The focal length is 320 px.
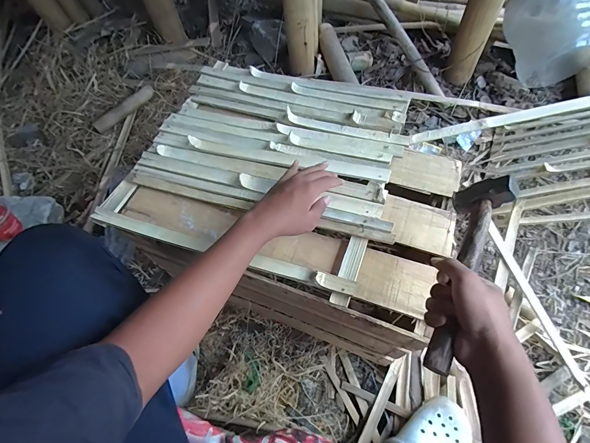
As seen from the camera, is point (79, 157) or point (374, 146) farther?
point (79, 157)

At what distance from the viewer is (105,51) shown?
44.62 inches

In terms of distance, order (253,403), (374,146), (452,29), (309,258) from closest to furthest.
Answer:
1. (309,258)
2. (374,146)
3. (253,403)
4. (452,29)

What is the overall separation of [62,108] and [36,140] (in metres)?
0.138

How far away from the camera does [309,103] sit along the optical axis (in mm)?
712

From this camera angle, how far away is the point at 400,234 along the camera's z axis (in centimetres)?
56.4

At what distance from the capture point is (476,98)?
3.637 ft

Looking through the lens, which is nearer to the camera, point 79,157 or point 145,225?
point 145,225

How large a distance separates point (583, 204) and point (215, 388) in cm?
114.4

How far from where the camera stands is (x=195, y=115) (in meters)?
0.721

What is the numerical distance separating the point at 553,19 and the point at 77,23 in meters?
1.672

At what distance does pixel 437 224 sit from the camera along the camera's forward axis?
0.567 meters

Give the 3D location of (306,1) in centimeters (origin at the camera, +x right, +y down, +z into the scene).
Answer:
(3.4, -64.9, 94.6)

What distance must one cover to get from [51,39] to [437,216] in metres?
1.443

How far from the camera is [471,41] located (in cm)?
103.0

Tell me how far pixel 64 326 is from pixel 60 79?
113.5 cm

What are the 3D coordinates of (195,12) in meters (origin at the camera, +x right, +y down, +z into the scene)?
(-0.421, -0.881, 1.350)

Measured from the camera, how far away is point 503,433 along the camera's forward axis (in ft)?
0.919

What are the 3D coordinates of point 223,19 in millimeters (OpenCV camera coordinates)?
(-293, -827, 1310)

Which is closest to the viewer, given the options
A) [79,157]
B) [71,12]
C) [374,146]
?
[374,146]

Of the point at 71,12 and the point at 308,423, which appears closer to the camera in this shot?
the point at 308,423

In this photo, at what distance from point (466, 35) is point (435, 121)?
27.2 centimetres

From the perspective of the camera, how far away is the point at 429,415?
2.145ft
